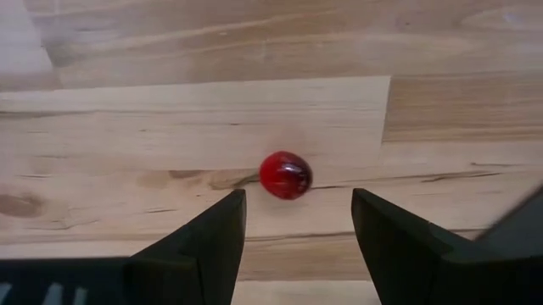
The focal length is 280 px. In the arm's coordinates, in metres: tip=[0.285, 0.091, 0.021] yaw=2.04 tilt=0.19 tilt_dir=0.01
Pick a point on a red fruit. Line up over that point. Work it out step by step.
Red fruit: at (285, 174)
Where the gripper would land: (303, 178)
Gap right in the image ≈ -0.008 m
Gap up in the image ≈ 0.002 m
Image right, in the arm's axes = (cos(yaw), sin(yaw)) = (cos(2.04), sin(2.04)) = (-0.452, 0.892)
Image up, in the arm's axes = (-sin(yaw), cos(yaw)) = (-0.892, -0.452)
Move = gap right · image right + gap up · image up = -0.008 · (-0.452, 0.892) + 0.002 · (-0.892, -0.452) = (0.002, -0.008) m
Goal = tip + move = (0.285, 0.091) + (0.002, -0.008) = (0.287, 0.083) m
Distance to move = √(0.002² + (-0.008)²) = 0.008 m
Lined up already (within 0.02 m)? 0.008 < 0.02, so yes
